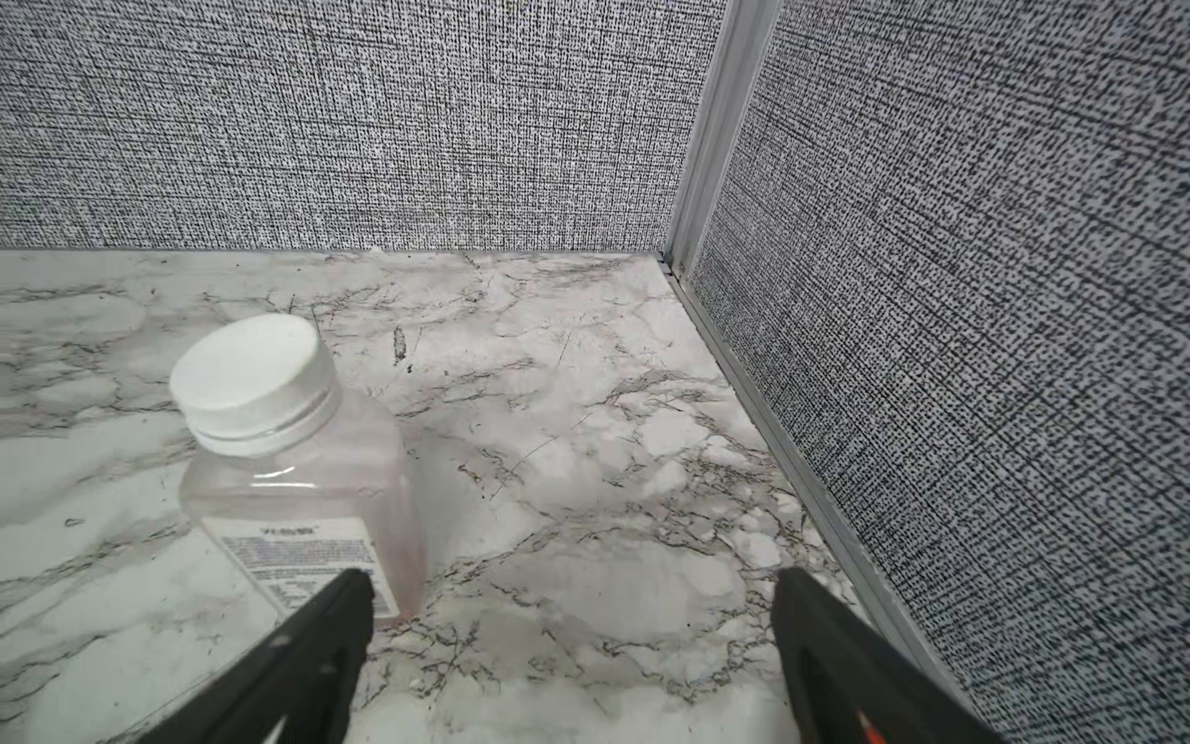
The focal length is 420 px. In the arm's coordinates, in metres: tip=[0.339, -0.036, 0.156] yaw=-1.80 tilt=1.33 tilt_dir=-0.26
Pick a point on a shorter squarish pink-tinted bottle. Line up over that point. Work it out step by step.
Shorter squarish pink-tinted bottle: pixel (302, 509)
Spot straight below the gripper: (544, 742)
Error right in the image ≈ -0.089 m
Error up in the image ≈ 0.035 m
Image right, in the arm's axes = (cos(yaw), sin(yaw)) = (cos(-1.80), sin(-1.80)) = (-0.227, -0.974)
Image up, in the arm's axes = (-sin(yaw), cos(yaw)) = (0.974, -0.227)
Move = error right × image right + error up × image up = -0.089 × (-0.227, -0.974) + 0.035 × (0.974, -0.227) = (0.054, 0.079) m
Target = tip + move = (0.339, -0.036) + (0.054, 0.079) = (0.393, 0.043) m
Length of the move = √(0.054² + 0.079²) = 0.096 m
Lined up before moving (within 0.02 m)? 0.096 ≥ 0.02, so no
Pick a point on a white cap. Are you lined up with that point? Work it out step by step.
White cap: pixel (252, 373)
Spot straight below the gripper: (544, 742)
Error right in the image ≈ -0.098 m
Error up in the image ≈ 0.050 m
Image right, in the arm's axes = (cos(yaw), sin(yaw)) = (cos(-1.80), sin(-1.80)) = (-0.227, -0.974)
Image up, in the arm's axes = (-sin(yaw), cos(yaw)) = (0.974, -0.227)
Move = error right × image right + error up × image up = -0.098 × (-0.227, -0.974) + 0.050 × (0.974, -0.227) = (0.071, 0.084) m
Target = tip + move = (0.339, -0.036) + (0.071, 0.084) = (0.410, 0.048) m
Length of the move = √(0.071² + 0.084²) = 0.110 m
Lined up (within 0.02 m)? 0.110 ≥ 0.02, so no
